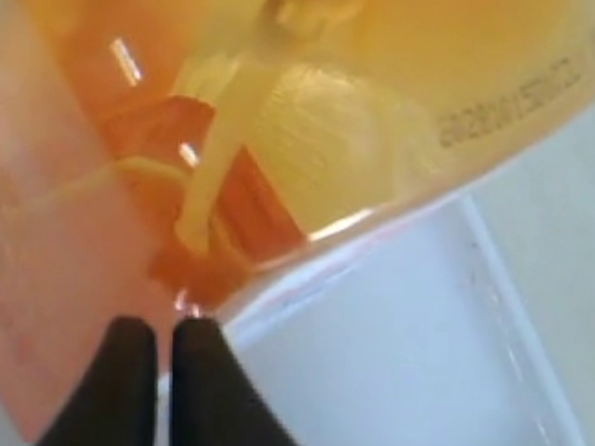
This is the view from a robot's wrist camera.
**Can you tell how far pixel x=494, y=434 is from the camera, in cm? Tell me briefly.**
In camera coordinates, pixel x=494, y=434 has a depth of 32.7 cm.

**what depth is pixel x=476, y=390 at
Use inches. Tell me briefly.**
Looking through the camera, pixel x=476, y=390 is about 13.1 in away.

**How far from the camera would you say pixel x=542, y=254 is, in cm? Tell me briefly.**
The z-distance from the camera to pixel x=542, y=254 is 36.7 cm.

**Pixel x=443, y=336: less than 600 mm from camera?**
Yes.

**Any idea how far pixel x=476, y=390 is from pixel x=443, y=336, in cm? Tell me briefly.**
Pixel x=476, y=390 and pixel x=443, y=336 are 2.0 cm apart.

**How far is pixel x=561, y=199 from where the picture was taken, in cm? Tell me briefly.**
Pixel x=561, y=199 sits 38.1 cm from the camera.

